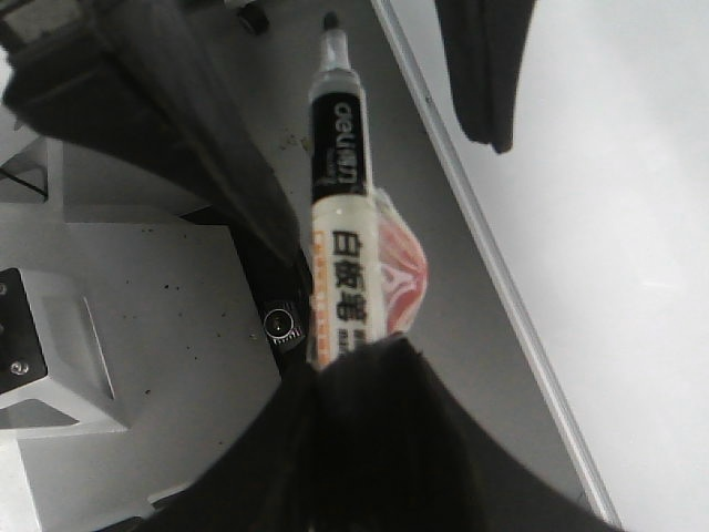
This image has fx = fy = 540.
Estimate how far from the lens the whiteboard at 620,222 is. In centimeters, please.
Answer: 32.6 cm
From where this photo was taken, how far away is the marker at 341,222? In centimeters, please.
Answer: 12.7 cm
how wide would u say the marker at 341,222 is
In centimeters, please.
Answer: 1.6 cm
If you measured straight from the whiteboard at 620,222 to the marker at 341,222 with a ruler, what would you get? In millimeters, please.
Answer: 256 mm
